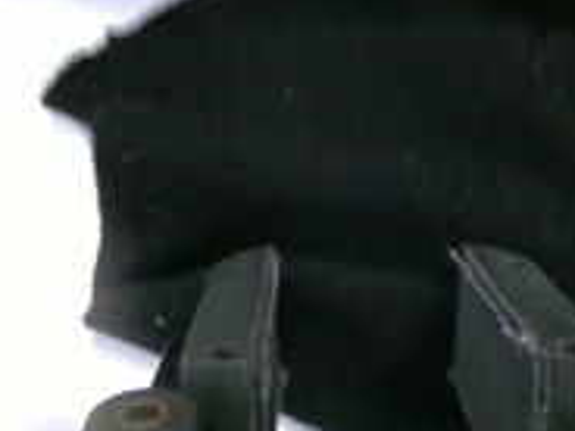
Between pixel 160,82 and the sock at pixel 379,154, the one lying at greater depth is pixel 160,82.
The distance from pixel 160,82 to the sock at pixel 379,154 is 5.0 centimetres.
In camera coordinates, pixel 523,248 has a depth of 9.9 centimetres.
